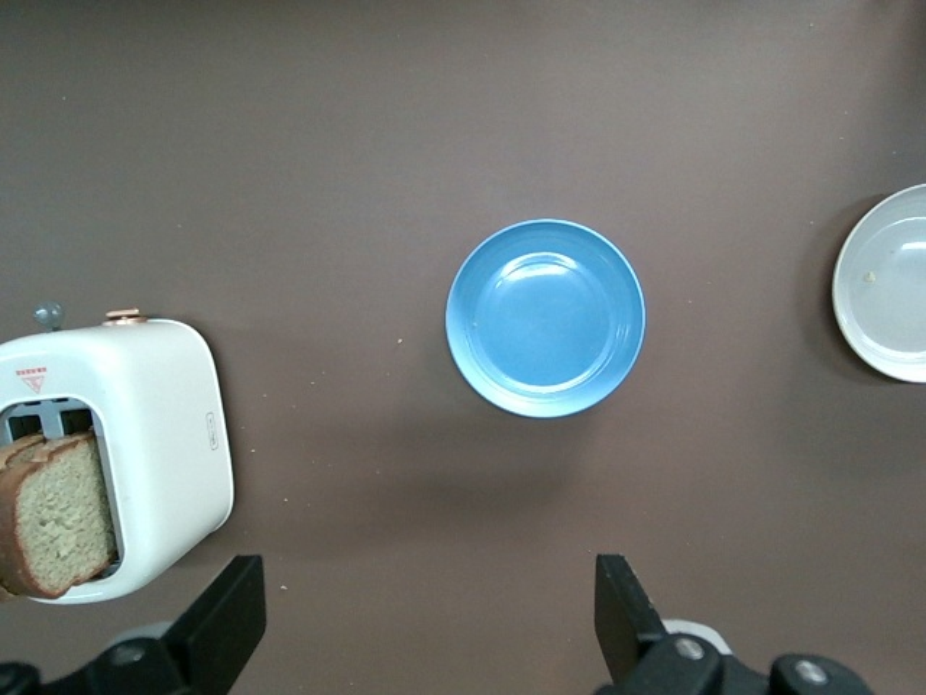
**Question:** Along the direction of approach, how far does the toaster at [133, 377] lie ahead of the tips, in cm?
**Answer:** 29.1

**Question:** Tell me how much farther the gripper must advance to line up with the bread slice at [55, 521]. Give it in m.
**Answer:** 0.238

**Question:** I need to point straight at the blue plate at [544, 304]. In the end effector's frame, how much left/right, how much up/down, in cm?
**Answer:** 8.8 right, 7.6 up

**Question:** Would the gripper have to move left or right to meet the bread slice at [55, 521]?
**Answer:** left

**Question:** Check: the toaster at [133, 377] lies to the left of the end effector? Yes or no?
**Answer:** yes

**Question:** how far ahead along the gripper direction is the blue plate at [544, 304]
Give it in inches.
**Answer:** 16.6

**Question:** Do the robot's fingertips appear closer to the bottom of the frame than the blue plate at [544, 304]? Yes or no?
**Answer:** yes

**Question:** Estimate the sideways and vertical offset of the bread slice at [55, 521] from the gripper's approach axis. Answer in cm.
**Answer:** 29.4 left, 8.3 down

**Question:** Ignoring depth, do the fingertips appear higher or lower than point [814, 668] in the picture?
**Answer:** higher

